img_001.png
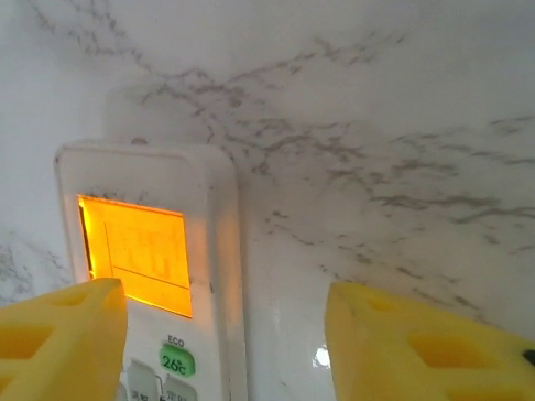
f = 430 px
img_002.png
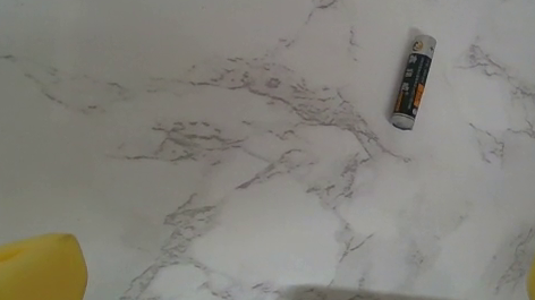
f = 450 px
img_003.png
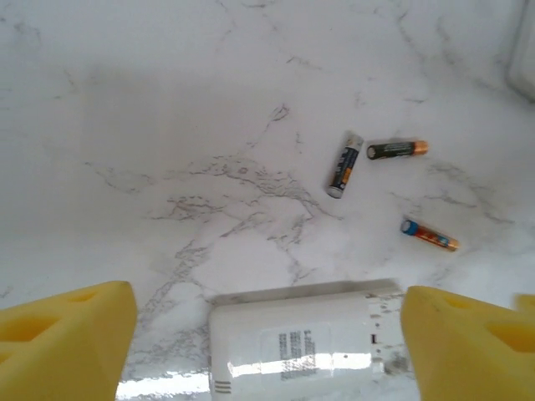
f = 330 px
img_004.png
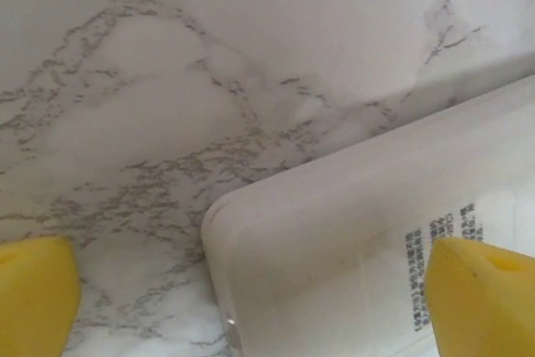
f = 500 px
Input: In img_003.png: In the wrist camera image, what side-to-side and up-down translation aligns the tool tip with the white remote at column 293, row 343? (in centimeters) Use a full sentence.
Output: To center the white remote at column 293, row 343 on the tool axis, the gripper moves 1 centimetre right and 9 centimetres down.
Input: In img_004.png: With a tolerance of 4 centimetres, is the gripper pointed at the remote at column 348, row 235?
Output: yep
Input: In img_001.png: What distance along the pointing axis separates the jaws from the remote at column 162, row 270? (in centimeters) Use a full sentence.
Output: Along the tool axis, the remote at column 162, row 270 sits beyond the tool tip by 1 centimetre.
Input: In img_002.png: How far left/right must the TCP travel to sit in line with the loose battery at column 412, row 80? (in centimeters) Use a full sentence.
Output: Taken left-right from the claw, the loose battery at column 412, row 80 is located 4 centimetres right.
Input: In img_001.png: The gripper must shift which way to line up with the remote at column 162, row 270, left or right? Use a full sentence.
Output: To bring the tool in line with the remote at column 162, row 270, nudge it left.
